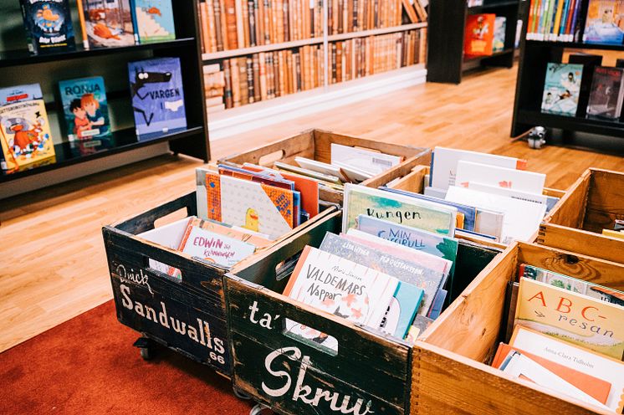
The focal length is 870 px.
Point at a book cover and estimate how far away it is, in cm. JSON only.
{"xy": [396, 210], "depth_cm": 188.7}
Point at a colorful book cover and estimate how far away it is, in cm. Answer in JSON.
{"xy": [387, 265], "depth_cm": 176.1}
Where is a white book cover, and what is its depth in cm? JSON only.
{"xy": [455, 156], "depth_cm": 216.6}
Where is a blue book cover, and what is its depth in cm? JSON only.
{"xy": [157, 94], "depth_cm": 327.9}
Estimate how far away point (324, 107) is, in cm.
449.0
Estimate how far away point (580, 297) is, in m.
1.654
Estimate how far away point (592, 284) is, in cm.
169.4
